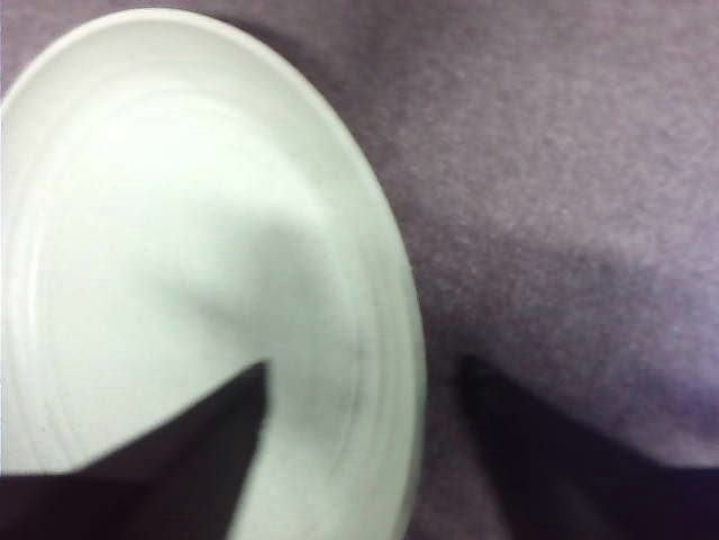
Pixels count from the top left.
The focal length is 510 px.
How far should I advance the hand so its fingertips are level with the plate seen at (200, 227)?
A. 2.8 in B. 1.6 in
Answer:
B
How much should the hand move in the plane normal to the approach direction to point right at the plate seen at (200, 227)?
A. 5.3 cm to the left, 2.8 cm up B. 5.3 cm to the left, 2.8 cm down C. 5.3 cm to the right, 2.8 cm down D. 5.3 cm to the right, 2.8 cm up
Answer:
A
